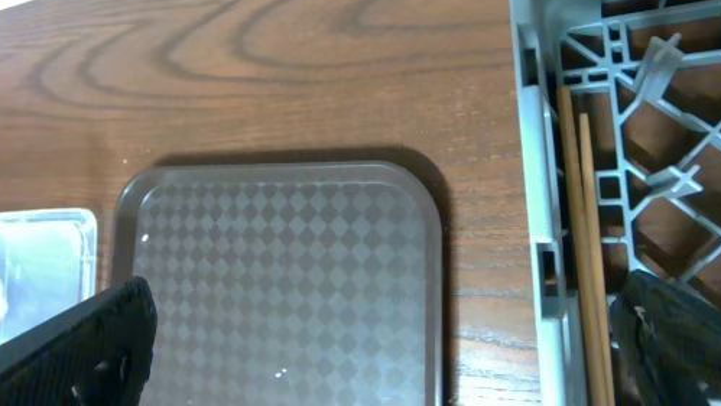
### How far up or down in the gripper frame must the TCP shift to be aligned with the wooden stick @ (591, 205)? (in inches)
2.6 inches down

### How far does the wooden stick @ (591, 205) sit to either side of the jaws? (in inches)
4.6 inches right

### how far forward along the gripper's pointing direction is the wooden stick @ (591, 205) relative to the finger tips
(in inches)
5.8 inches

